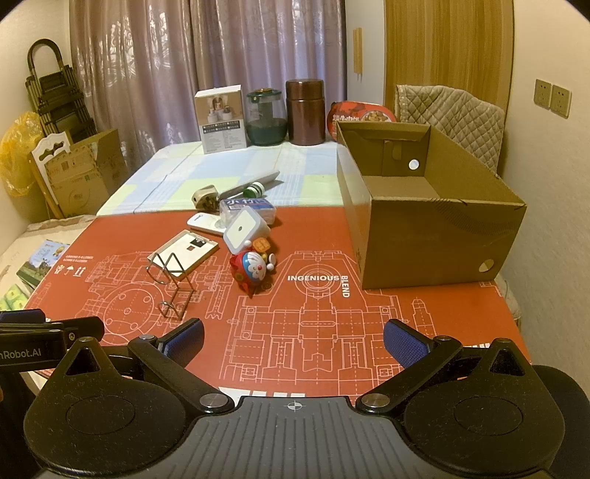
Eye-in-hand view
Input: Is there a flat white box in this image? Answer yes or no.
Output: Yes
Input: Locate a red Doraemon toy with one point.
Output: x=252, y=270
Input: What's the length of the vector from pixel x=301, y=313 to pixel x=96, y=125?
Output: 2146 mm
